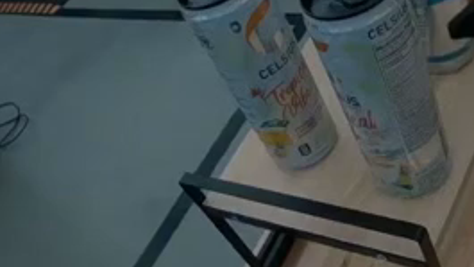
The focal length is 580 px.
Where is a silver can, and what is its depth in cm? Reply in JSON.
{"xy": [363, 27], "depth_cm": 29.2}
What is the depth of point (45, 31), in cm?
300.3
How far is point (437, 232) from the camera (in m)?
0.381
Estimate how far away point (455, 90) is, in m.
0.446
